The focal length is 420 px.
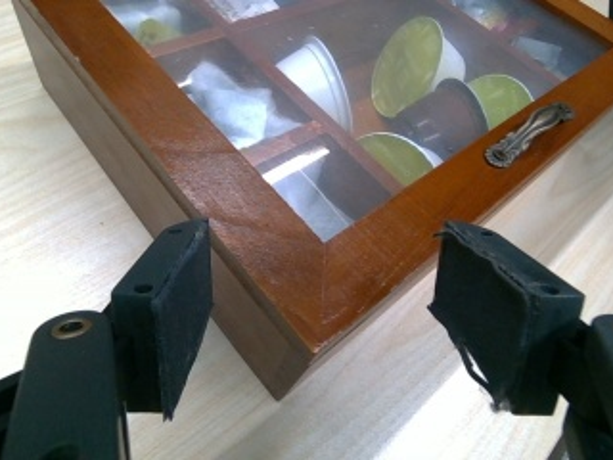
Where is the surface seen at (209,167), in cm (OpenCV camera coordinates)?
(-2.9, -1.9, 12.4)

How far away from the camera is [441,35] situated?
0.22m

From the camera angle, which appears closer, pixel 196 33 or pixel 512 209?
pixel 196 33

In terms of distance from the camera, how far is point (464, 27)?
0.22m

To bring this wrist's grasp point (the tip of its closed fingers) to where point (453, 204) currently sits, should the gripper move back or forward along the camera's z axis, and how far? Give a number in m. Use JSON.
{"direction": "forward", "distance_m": 0.023}

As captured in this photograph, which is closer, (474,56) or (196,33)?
(196,33)

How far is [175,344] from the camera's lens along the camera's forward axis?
0.249ft

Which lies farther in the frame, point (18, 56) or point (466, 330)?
point (18, 56)

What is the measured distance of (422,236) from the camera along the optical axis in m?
0.13

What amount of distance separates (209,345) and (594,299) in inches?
7.35

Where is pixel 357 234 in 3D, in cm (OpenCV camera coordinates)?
(1.5, 0.1, 12.1)

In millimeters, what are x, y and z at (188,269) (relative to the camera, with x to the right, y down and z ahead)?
(-24, 8, 82)

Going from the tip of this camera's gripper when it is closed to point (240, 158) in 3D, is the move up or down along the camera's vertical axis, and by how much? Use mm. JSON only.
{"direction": "up", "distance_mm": 30}

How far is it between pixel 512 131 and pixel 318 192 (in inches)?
3.23

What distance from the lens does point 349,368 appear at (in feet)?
0.53

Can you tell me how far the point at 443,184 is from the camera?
140mm

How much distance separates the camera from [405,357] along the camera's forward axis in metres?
0.17

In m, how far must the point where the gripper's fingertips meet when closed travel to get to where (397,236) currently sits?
0.03

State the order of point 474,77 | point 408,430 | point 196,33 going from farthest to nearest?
point 474,77, point 196,33, point 408,430

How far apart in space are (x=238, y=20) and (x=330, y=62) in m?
0.05

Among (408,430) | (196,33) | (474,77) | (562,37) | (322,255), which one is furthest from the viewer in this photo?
(562,37)

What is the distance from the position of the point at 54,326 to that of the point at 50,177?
0.14 metres

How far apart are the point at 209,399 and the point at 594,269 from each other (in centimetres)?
20.3

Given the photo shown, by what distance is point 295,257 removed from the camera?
11.3 centimetres

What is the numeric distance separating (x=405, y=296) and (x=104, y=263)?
12.8cm

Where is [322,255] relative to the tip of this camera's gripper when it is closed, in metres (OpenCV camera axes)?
(-0.001, 0.000, 0.001)

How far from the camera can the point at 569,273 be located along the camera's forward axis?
21.5 cm
